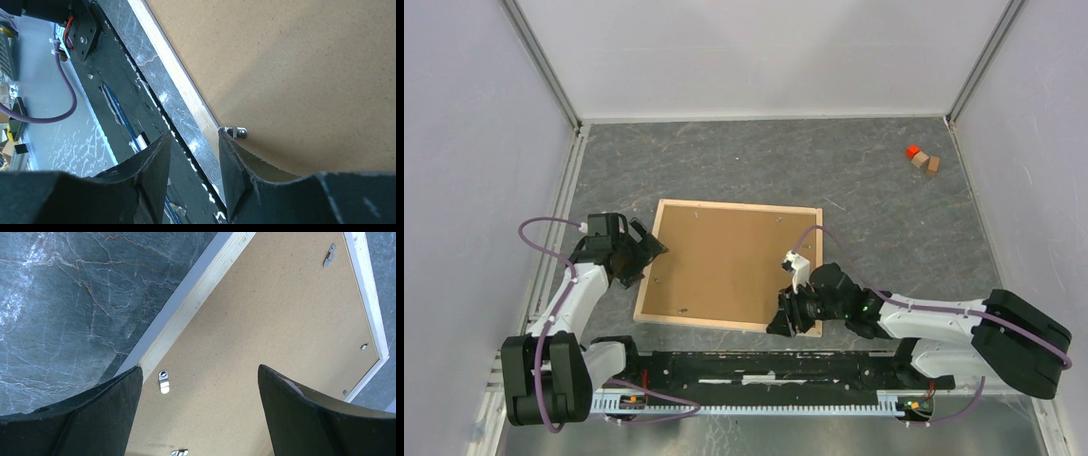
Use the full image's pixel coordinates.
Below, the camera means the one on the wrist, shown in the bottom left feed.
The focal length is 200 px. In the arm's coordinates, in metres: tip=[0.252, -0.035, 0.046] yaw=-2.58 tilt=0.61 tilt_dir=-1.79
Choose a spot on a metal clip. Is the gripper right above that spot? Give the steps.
Metal clip: at (164, 381)
Going straight down, the gripper lands at: (181, 350)
Error right in the image ≈ -0.018 m
Error up in the image ≈ -0.027 m
Image right, in the arm's axes = (cos(yaw), sin(yaw)) = (cos(-2.58), sin(-2.58)) = (-0.846, -0.533)
Image up, in the arm's axes = (-sin(yaw), cos(yaw)) = (0.533, -0.846)
Move = error right × image right + error up × image up = -0.018 × (-0.846, -0.533) + (-0.027) × (0.533, -0.846) = (0.001, 0.032) m
Goal = tip + move = (0.252, -0.035) + (0.001, 0.032) = (0.253, -0.003) m
Distance to move = √(0.001² + 0.032²) = 0.032 m
Lined up (within 0.02 m)? 0.032 ≥ 0.02, so no
